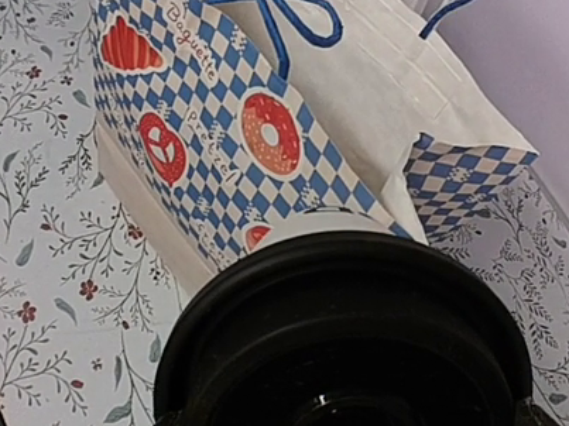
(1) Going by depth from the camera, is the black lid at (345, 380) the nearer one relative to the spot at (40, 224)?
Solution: yes
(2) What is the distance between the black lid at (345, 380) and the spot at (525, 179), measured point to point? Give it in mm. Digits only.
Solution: 632
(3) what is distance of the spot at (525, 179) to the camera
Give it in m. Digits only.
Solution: 0.620
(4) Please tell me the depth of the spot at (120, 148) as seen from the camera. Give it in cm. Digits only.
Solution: 38.5
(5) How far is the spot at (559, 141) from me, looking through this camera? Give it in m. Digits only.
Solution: 0.596
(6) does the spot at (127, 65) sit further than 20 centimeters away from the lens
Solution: yes
